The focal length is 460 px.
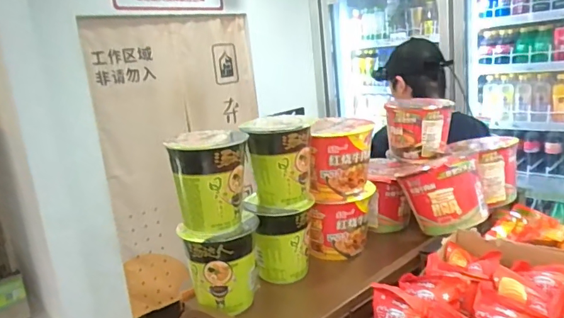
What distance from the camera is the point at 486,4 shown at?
6.823ft

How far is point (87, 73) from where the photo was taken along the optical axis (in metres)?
1.940

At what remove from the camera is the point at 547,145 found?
2121mm

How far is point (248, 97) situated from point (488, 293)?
1943 millimetres

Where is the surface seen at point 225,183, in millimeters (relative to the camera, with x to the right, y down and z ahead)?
(-74, 32, 613)

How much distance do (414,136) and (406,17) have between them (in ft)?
5.562

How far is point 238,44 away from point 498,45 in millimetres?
1224

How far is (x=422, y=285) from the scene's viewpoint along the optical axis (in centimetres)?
55.1

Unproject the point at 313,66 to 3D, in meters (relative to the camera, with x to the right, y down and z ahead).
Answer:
(0.175, -0.519, 2.599)

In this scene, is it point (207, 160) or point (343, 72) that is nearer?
point (207, 160)

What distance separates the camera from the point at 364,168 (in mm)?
766

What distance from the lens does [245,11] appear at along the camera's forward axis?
2370 millimetres

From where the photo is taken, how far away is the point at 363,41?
8.792ft

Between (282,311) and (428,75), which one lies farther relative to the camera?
(428,75)

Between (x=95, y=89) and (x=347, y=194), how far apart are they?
57.72 inches

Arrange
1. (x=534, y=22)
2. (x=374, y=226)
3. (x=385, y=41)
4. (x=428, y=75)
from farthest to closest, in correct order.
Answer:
(x=385, y=41) > (x=534, y=22) > (x=428, y=75) > (x=374, y=226)

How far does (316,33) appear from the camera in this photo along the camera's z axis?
259.6cm

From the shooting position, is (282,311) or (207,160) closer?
(207,160)

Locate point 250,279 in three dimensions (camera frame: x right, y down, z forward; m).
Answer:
(-0.045, 0.173, 0.665)

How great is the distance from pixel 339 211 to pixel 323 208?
0.027 m

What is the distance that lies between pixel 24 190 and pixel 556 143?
2224 millimetres

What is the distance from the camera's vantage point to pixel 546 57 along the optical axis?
1.956 metres

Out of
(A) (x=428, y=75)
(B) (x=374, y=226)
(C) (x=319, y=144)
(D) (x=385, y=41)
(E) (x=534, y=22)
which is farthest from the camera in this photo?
(D) (x=385, y=41)
